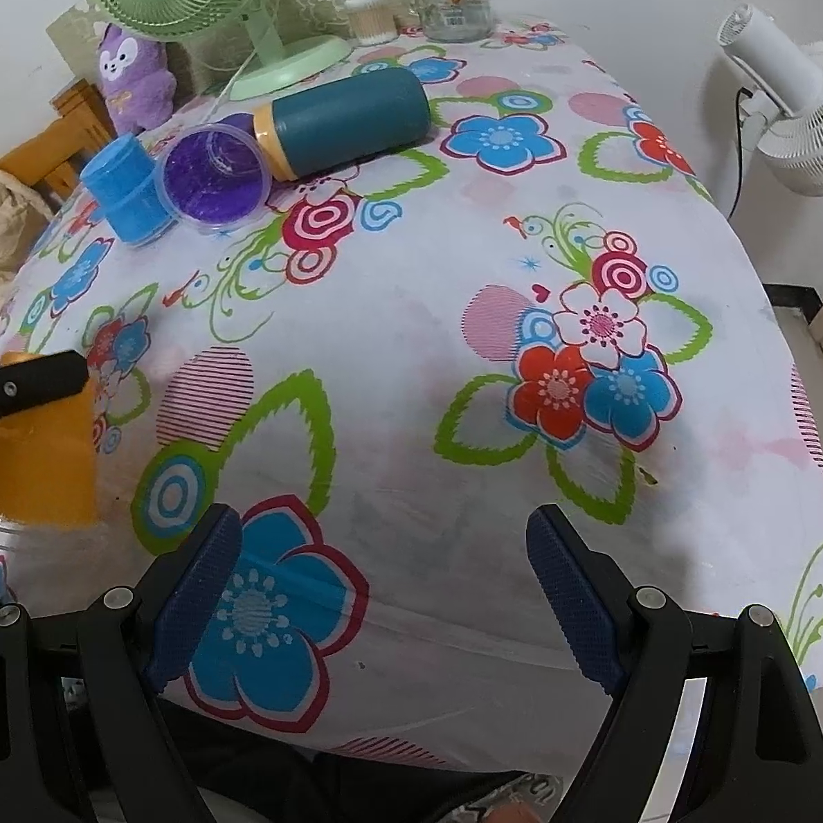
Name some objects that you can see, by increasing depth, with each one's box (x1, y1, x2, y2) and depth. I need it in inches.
teal cylindrical bottle: [254, 66, 432, 181], 8.7 in
blue cup: [80, 134, 174, 245], 9.2 in
purple cup: [157, 114, 273, 230], 10.6 in

